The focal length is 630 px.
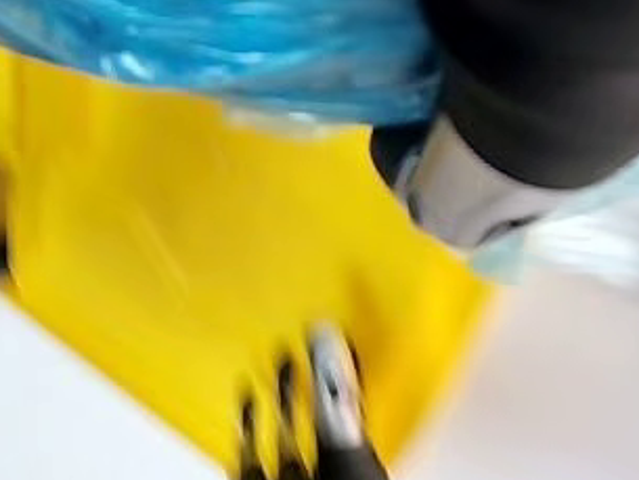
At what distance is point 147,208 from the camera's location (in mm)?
361

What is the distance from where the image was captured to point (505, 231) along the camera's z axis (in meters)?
0.101

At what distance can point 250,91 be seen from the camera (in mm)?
100

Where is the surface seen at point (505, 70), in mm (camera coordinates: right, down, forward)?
(20, -18, 64)

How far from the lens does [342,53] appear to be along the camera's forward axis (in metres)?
0.090

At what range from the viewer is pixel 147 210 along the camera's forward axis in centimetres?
36.2

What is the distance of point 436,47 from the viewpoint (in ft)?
0.240

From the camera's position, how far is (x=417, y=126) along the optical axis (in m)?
0.100

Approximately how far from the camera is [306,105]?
0.337 ft

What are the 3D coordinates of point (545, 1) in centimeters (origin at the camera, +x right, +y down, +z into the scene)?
(2.1, -2.2, 5.5)

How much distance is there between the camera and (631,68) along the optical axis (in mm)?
58
